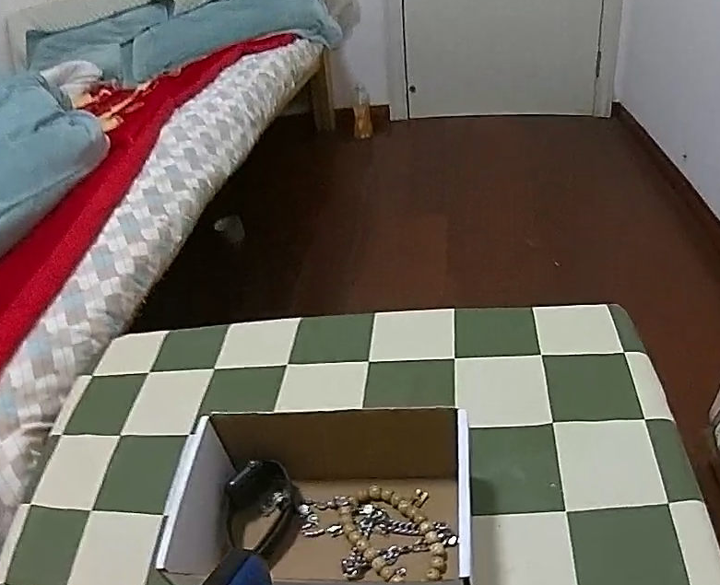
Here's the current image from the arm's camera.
Q: Please tell me the depth of point <475, 503> as seen from the camera. I need it in feet.
A: 1.2 ft.
Q: Please tell me the depth of point <187, 462> as seen from the camera. I need it in feet.
A: 1.1 ft.
Q: Please tell me the depth of point <709, 217> as seen from the camera. I need it in feet.
A: 4.3 ft.
Q: Please tell me the depth of point <570, 89> as seen from the camera. I need it in feet.
A: 6.9 ft.
Q: Please tell me the depth of point <409, 172> as seen from the camera. I need it in feet.
A: 6.1 ft.
Q: Please tell me the depth of point <576, 233> as seen from the camera. I need it in feet.
A: 4.7 ft.
